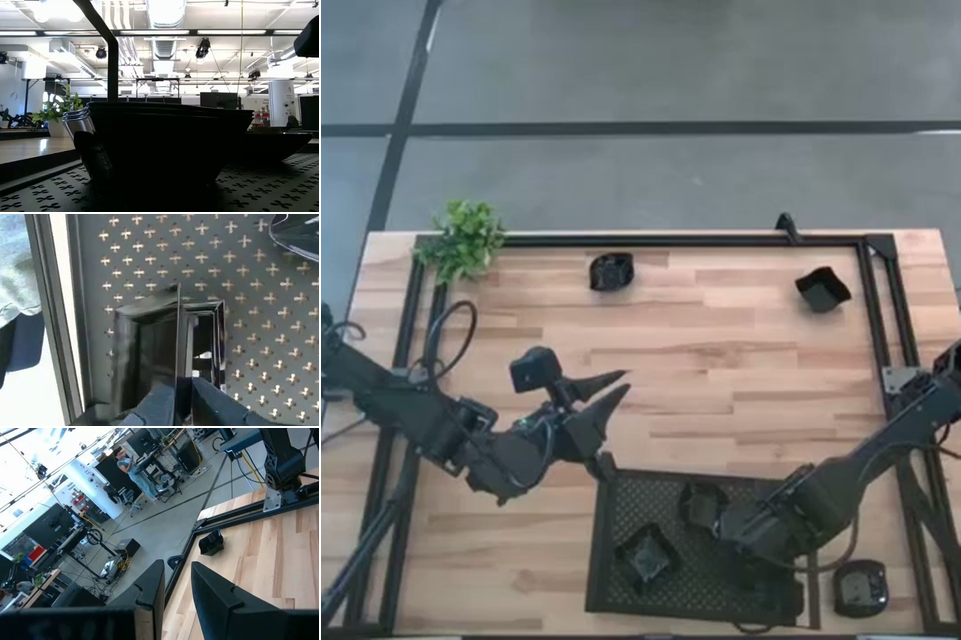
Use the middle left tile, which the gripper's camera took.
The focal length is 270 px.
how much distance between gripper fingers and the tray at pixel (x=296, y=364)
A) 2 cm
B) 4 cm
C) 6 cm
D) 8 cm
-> D
